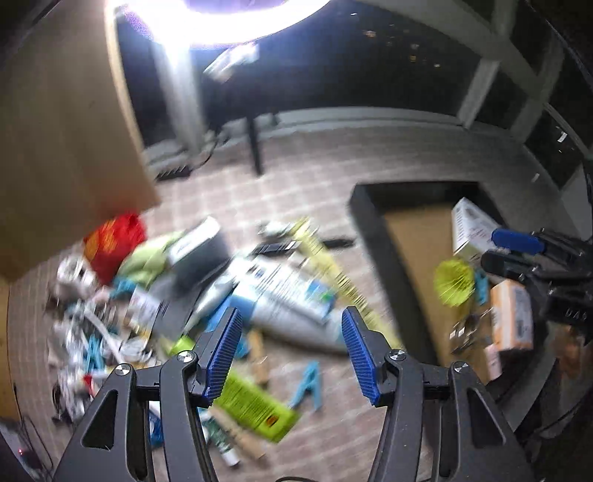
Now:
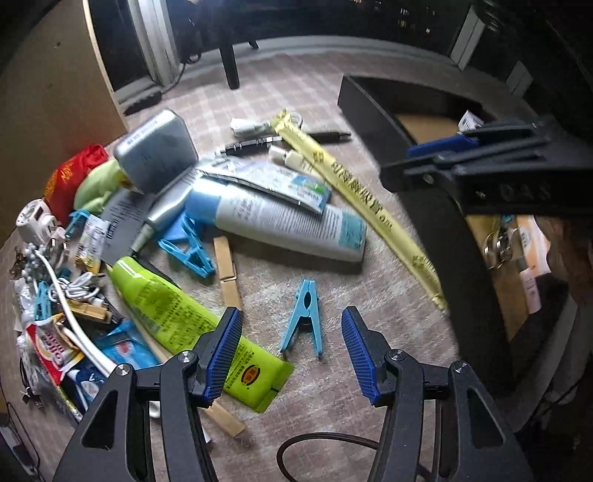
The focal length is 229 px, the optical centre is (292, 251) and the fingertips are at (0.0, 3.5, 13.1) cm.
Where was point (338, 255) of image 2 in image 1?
[335, 349]
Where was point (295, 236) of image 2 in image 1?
[307, 332]
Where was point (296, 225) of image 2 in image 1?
[308, 325]
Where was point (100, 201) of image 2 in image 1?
[146, 276]
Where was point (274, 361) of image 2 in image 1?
[287, 411]
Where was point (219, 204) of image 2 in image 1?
[255, 308]
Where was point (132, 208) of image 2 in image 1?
[180, 293]
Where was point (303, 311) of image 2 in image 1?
[308, 381]
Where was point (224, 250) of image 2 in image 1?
[257, 339]
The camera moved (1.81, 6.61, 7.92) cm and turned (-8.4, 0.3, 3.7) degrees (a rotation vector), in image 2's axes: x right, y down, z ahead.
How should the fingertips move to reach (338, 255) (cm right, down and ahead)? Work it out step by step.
In image 1: (335, 349)
Lens distortion: too large to triangulate
Depth by eye ≈ 18.1 cm
Right of the camera = (x - centre x) · depth / focal length = (338 - 292) · 18.1 / 229 = 3.6 cm
Down from the camera = (y - centre y) · depth / focal length = (255 - 251) · 18.1 / 229 = 0.3 cm
From the fingertips = (right, down, depth) - fingertips = (3.6, 0.3, 18.1) - (0.0, 3.5, 13.1) = (3.6, -3.2, 5.0) cm
Would closing now pinch that exact spot? no
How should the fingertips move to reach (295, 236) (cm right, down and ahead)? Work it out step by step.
In image 1: (307, 332)
Lens distortion: too large to triangulate
Depth by eye ≈ 17.4 cm
Right of the camera = (x - centre x) · depth / focal length = (295 - 292) · 17.4 / 229 = 0.2 cm
Down from the camera = (y - centre y) · depth / focal length = (236 - 251) · 17.4 / 229 = -1.1 cm
From the fingertips = (right, down, depth) - fingertips = (0.2, -1.1, 17.4) - (0.0, 3.5, 13.1) = (0.2, -4.6, 4.3) cm
Would closing now pinch that exact spot? no
